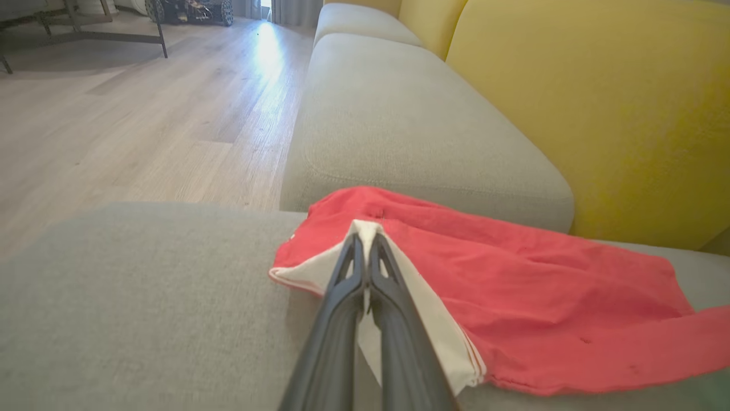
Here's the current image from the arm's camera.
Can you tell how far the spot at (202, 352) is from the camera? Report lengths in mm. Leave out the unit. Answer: 185
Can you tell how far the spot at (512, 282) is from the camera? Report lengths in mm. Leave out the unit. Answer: 244
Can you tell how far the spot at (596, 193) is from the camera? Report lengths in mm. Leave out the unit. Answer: 539
